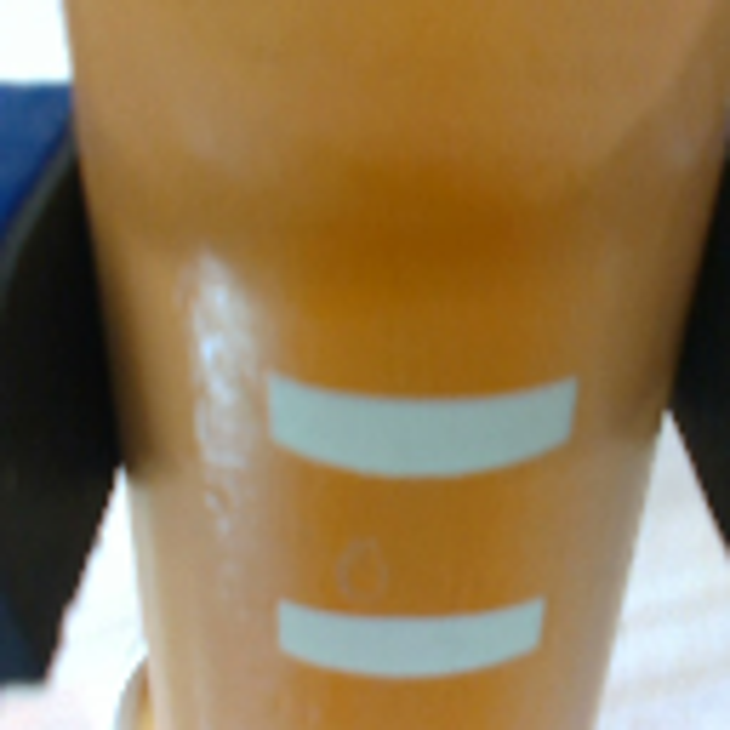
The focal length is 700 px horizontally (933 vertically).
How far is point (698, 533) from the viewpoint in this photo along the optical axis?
0.800 ft

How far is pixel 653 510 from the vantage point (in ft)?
0.790

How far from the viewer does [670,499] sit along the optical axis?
23.8 centimetres

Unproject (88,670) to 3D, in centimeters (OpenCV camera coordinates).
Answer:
(-10.1, 8.4, 25.9)

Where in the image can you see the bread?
(402, 316)

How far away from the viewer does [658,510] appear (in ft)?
0.789

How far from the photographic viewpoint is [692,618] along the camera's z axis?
10.15 inches

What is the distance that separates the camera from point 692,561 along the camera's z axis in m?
0.248

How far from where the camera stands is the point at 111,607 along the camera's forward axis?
9.78 inches

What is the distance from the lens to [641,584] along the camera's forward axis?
25.3 cm
